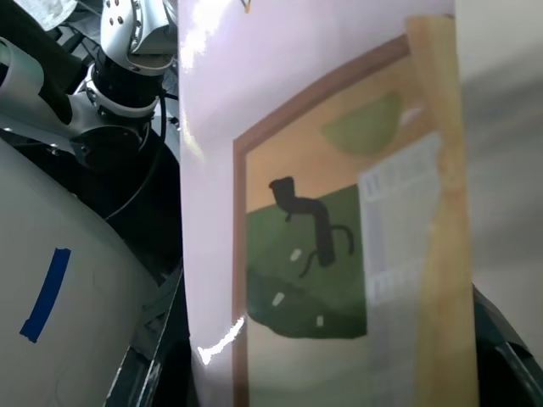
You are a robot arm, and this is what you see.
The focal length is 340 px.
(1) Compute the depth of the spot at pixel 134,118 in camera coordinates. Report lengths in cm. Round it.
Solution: Approx. 33 cm
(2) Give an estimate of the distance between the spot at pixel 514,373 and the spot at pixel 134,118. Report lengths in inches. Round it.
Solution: Approx. 14 in
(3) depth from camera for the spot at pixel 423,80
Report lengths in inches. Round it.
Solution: Approx. 2 in
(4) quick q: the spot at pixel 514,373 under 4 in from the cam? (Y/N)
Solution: Y
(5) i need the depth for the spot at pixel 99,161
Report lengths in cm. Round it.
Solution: Approx. 34 cm
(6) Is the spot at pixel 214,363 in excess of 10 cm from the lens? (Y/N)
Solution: N
